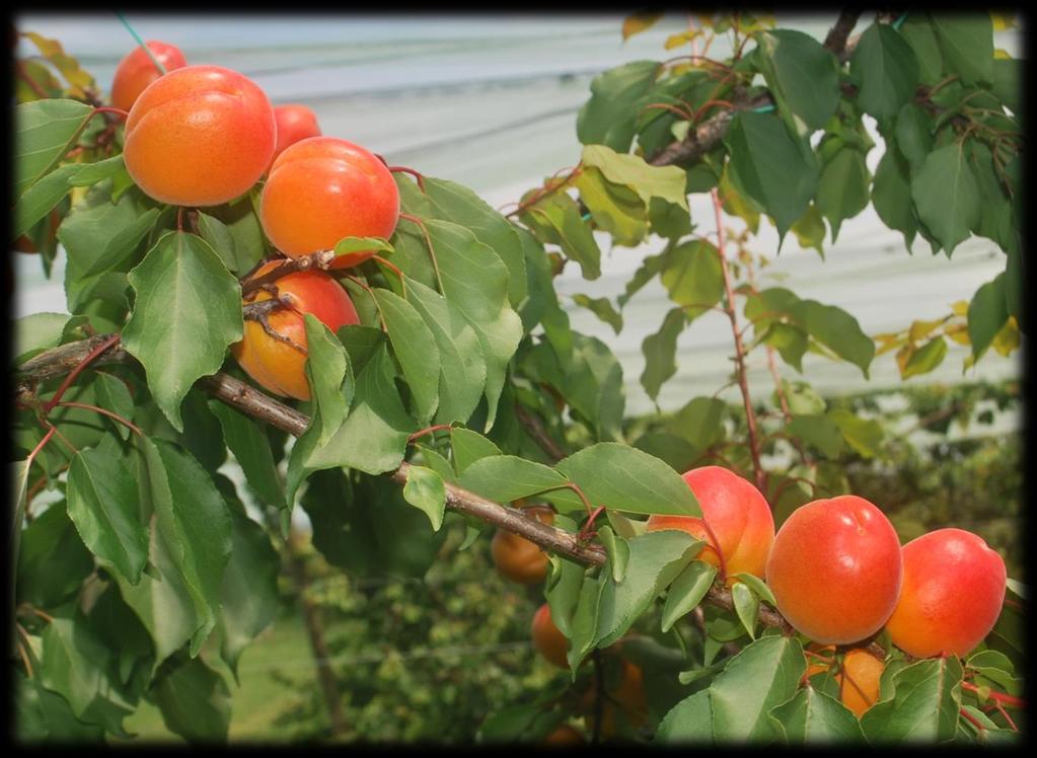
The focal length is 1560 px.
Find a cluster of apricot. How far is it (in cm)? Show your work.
Position in the image: (849, 578)
Endpoints: (654, 516), (992, 627)
Size in pixels = √((992 − 654)² + (627 − 516)²) = 356 px
True size ≈ 12.4 cm
Distance = focal length × true size / size in pixels = 1560 × 12.4 / 356 = 54.3 cm
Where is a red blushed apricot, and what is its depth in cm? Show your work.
Position in the image: (199, 136)
Endpoints: (127, 166), (272, 105)
Size in pixels = √((272 − 127)² + (166 − 105)²) = 157 px
True size ≈ 5.3 cm
Distance = focal length × true size / size in pixels = 1560 × 5.3 / 157 = 52.7 cm
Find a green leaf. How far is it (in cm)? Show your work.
Position in the image: (180, 317)
Endpoints: (172, 424), (191, 234)
Size in pixels = √((191 − 172)² + (424 − 234)²) = 191 px
True size ≈ 6.3 cm
Distance = focal length × true size / size in pixels = 1560 × 6.3 / 191 = 51.5 cm
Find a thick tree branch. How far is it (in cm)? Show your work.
Position in the image: (302, 422)
Endpoints: (41, 354), (881, 653)
Size in pixels = √((881 − 41)² + (653 − 354)²) = 892 px
True size ≈ 30.3 cm
Distance = focal length × true size / size in pixels = 1560 × 30.3 / 892 = 53.0 cm
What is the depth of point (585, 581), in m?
0.55
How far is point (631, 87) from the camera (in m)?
0.78
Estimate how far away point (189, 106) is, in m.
0.52
